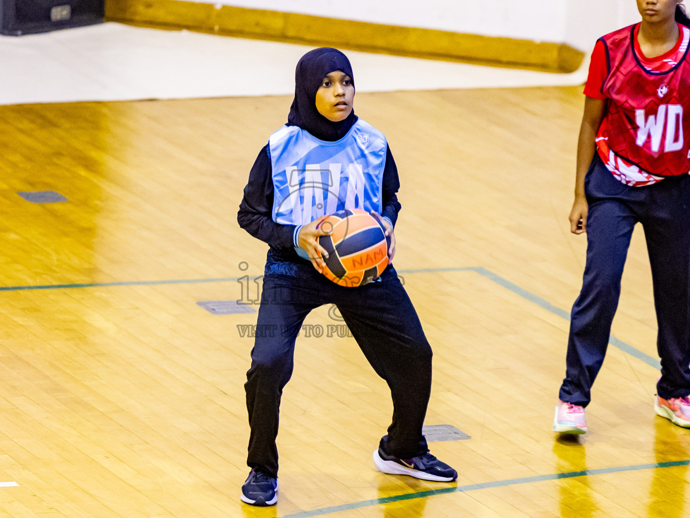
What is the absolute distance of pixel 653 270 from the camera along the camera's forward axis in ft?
34.2

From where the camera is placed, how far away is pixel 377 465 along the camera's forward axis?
32.0 feet

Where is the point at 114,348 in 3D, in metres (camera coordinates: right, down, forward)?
(-1.02, 0.40, 11.87)

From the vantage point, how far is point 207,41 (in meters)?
26.3

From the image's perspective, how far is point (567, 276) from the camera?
1445 cm

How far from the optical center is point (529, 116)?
70.1ft

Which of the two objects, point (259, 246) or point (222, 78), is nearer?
point (259, 246)

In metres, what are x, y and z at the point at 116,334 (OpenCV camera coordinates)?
(-1.05, 0.34, 12.21)

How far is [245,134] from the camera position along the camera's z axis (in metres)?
19.6

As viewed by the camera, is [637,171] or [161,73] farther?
[161,73]

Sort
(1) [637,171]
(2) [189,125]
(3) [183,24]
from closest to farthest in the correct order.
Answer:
(1) [637,171]
(2) [189,125]
(3) [183,24]

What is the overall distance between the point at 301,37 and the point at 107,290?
44.5ft

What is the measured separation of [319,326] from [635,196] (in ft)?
10.3

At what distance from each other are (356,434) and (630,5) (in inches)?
495

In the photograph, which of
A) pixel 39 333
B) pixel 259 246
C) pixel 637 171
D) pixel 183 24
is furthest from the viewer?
pixel 183 24

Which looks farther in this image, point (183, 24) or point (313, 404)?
point (183, 24)

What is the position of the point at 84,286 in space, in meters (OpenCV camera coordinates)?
(-1.30, 0.14, 13.39)

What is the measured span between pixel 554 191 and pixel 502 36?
750 centimetres

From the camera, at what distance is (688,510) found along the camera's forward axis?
929cm

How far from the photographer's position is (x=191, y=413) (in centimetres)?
1063

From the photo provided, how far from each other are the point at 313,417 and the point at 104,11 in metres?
17.5

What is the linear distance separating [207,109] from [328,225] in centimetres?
1243

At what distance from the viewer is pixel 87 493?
916cm
